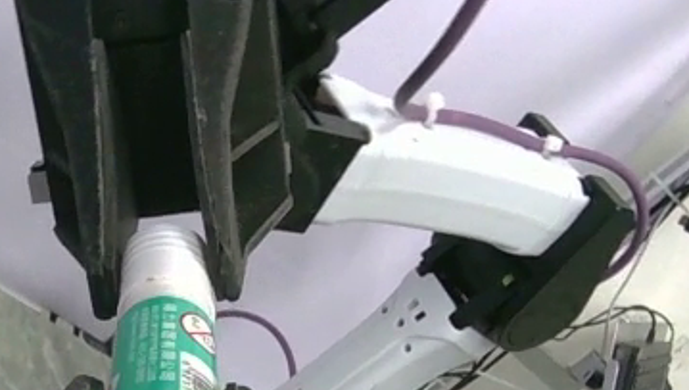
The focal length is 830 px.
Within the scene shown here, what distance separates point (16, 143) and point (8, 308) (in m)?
0.160

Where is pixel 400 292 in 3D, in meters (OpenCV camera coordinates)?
(0.036, 0.067, 0.573)

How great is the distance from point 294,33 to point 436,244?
26.1cm

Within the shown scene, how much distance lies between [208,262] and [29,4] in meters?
0.083

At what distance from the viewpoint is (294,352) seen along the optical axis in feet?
3.123

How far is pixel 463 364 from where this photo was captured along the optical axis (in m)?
0.563

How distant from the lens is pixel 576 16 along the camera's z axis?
0.869 m

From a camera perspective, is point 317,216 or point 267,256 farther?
point 267,256

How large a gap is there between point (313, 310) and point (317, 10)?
2.078 ft

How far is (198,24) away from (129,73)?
0.039 meters

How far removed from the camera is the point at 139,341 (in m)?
0.137

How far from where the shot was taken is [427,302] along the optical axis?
0.559 metres

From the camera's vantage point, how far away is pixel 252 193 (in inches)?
8.70

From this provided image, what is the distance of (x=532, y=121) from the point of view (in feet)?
1.794

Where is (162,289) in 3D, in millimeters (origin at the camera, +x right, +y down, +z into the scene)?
(-34, 18, 152)

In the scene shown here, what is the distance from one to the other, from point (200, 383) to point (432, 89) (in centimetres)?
75.7

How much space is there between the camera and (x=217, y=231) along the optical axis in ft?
0.574

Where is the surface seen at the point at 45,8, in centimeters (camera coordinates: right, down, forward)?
(-7.4, -4.6, 20.1)

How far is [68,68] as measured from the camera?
0.197 metres
